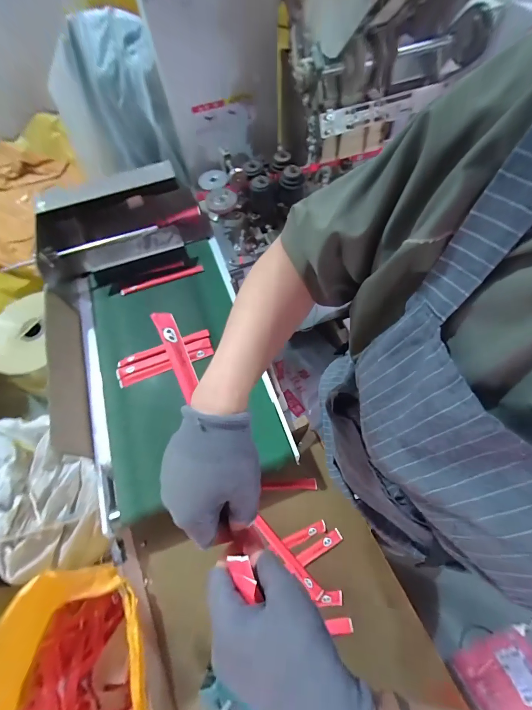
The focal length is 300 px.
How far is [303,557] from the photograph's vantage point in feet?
2.152

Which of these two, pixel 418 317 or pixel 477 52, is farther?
pixel 477 52

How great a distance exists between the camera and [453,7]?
0.630m

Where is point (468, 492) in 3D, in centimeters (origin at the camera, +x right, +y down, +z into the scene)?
(13.8, 9.4, 20.5)

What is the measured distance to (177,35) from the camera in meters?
0.758

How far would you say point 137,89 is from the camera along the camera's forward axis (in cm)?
80.8

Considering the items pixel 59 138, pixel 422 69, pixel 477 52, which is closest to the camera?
pixel 477 52

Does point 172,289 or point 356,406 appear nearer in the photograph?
point 356,406

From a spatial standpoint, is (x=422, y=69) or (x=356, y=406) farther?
(x=422, y=69)

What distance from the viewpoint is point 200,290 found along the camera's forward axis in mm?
877

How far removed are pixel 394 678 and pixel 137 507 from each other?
0.583 m

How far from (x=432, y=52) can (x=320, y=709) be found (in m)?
1.182

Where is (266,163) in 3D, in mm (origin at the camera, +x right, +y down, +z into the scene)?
(2, -600, 944)

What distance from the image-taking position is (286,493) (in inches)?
28.10

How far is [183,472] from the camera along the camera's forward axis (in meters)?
0.222

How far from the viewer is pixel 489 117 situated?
0.157 meters

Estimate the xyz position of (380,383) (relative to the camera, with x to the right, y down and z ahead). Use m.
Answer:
(0.096, 0.024, 0.252)

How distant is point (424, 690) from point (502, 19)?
1.572 m

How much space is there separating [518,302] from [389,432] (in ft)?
0.442

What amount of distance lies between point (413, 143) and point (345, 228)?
62 mm

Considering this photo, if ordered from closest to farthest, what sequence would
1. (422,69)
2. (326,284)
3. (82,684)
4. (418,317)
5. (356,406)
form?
(418,317)
(326,284)
(356,406)
(82,684)
(422,69)

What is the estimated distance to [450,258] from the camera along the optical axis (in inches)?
7.32

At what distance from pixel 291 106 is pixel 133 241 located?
1.754 feet
